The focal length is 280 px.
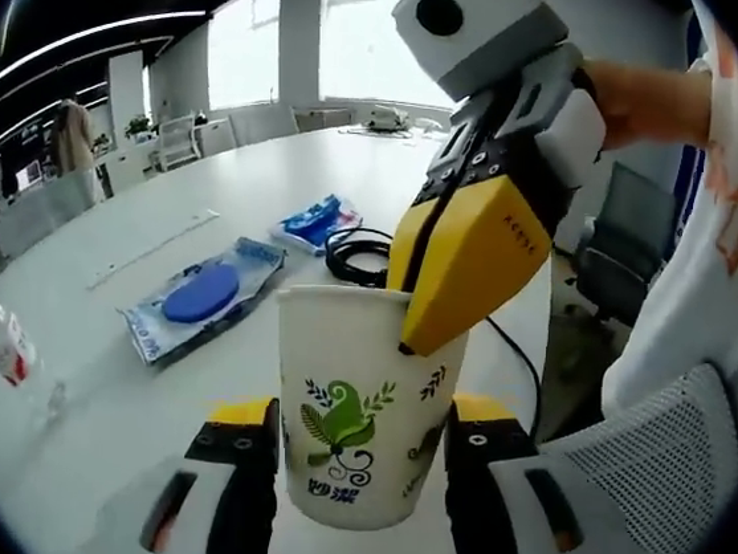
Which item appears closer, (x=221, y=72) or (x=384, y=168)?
(x=384, y=168)

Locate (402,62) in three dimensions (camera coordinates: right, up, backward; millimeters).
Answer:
(297, 1829, -1870)

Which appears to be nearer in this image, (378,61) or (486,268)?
(486,268)

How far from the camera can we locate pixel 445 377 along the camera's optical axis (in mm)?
84

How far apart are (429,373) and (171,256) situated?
43.1cm

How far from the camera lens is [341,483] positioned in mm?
75

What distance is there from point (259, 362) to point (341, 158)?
749 mm

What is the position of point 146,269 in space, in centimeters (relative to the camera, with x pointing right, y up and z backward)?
(-33.7, 1.0, -32.5)

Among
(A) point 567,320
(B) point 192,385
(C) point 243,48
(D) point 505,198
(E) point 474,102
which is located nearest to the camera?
(D) point 505,198

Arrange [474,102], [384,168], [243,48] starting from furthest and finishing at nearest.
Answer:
[243,48], [384,168], [474,102]

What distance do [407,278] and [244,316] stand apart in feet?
0.787

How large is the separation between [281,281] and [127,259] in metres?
0.307

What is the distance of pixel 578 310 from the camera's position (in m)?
1.331

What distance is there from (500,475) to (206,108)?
509.0 centimetres

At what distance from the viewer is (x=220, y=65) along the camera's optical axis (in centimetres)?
283.1

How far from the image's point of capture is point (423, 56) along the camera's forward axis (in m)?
0.105

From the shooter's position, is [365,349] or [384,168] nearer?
[365,349]

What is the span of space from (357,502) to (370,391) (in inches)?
1.81

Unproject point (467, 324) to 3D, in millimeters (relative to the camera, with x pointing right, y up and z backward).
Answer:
(26, -12, -70)

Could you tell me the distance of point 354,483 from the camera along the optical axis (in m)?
0.075

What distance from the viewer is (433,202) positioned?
8.8cm

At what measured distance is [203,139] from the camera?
253.9cm

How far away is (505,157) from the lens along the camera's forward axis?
0.208 ft
